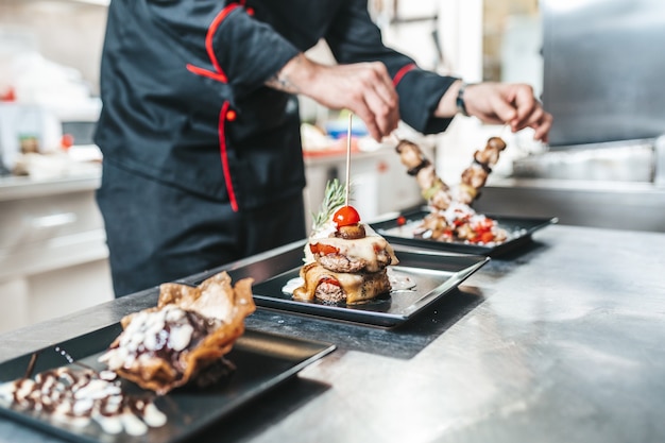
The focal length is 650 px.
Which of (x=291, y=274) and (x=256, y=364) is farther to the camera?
(x=291, y=274)

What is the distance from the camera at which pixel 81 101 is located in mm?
3299

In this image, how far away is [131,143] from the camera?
5.41ft

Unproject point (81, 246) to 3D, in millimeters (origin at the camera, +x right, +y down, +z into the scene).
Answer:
(-1042, 106, 2689)

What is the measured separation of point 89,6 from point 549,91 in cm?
245

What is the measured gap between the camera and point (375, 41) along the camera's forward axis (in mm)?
2010

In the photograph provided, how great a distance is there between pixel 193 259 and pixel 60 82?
199 cm

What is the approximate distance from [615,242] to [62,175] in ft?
6.97

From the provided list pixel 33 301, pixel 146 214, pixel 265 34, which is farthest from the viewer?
pixel 33 301

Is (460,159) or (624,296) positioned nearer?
(624,296)

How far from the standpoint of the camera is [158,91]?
1.62m

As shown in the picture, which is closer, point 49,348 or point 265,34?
point 49,348

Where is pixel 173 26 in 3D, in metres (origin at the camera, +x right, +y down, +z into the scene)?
(-0.37, -0.45, 1.50)

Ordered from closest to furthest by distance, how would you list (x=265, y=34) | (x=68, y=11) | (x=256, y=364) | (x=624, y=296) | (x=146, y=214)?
(x=256, y=364) → (x=624, y=296) → (x=265, y=34) → (x=146, y=214) → (x=68, y=11)

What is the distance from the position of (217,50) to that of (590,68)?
186 cm

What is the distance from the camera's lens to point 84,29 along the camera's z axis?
3590mm

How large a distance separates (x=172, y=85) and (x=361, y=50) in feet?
2.19

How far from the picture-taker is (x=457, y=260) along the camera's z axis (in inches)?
46.5

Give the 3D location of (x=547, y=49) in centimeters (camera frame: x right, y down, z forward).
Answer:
(91, -73, 276)

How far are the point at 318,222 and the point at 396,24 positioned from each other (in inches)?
190

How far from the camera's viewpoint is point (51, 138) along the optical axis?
10.0 feet

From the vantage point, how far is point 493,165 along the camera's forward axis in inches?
68.2

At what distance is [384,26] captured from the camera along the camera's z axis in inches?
226
